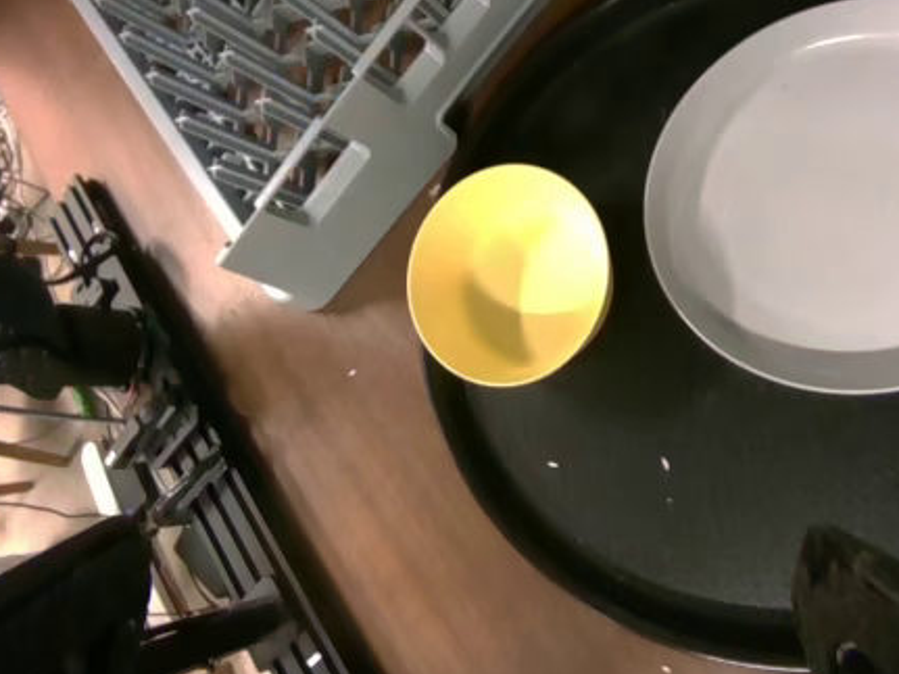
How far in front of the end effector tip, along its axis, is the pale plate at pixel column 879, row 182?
About 248 millimetres, forward only.
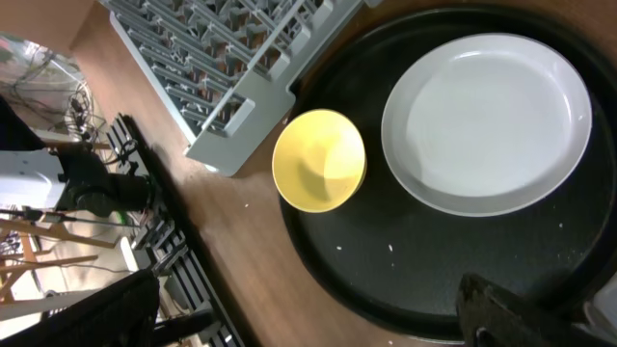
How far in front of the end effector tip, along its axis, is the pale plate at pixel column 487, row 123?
About 248 millimetres, forward only.
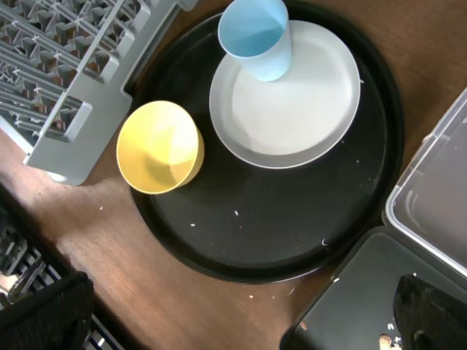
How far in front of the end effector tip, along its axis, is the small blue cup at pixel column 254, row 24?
About 331 millimetres, forward only.
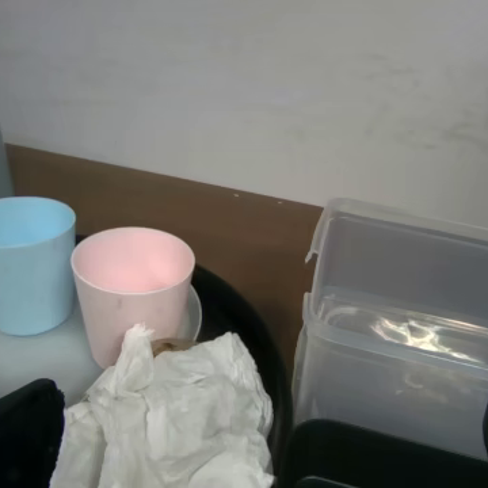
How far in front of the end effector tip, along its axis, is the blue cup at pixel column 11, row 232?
About 239 millimetres, forward only.
